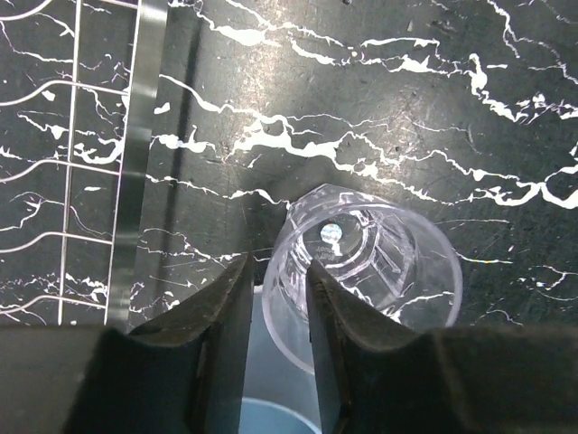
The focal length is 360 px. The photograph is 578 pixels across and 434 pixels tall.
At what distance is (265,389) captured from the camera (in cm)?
14.2

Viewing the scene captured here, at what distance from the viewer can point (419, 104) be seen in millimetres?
211

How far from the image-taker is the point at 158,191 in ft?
0.743

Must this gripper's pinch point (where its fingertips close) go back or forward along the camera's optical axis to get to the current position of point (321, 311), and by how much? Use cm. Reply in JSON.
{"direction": "back", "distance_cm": 6.0}

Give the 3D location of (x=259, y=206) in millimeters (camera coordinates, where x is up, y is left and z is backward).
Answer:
(8, 15, -229)

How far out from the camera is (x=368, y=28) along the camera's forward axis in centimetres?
20.0

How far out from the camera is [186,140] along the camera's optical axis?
21.8cm

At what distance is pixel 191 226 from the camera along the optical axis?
23.3 centimetres

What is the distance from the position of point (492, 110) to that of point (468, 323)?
0.146 m

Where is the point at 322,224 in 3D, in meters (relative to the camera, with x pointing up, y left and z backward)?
(-0.003, -0.026, -0.231)

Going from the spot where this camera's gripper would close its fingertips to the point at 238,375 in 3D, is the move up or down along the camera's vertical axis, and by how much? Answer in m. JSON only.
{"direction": "down", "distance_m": 0.027}

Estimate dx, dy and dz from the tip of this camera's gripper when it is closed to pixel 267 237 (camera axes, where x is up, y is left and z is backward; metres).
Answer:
(0.007, 0.008, -0.085)

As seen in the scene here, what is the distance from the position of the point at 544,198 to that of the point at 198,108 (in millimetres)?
227

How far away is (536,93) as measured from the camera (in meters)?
0.209

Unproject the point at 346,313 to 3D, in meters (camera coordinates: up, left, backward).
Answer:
(-0.023, -0.015, -0.086)

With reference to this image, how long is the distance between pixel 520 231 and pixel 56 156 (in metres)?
0.304

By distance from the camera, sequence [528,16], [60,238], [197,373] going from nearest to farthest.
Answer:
[197,373] → [528,16] → [60,238]

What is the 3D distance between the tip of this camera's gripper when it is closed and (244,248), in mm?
91

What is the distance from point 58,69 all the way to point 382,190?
20.9 centimetres

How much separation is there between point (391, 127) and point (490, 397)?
20.4 cm

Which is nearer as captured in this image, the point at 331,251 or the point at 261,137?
the point at 261,137

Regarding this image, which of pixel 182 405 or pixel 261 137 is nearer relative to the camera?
pixel 182 405

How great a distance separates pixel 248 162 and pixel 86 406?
19.7cm

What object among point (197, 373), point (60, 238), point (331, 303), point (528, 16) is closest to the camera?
point (197, 373)

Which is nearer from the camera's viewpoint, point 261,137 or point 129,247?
point 261,137

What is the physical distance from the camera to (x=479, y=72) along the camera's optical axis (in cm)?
20.6

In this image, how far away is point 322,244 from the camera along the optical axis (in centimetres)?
23.6
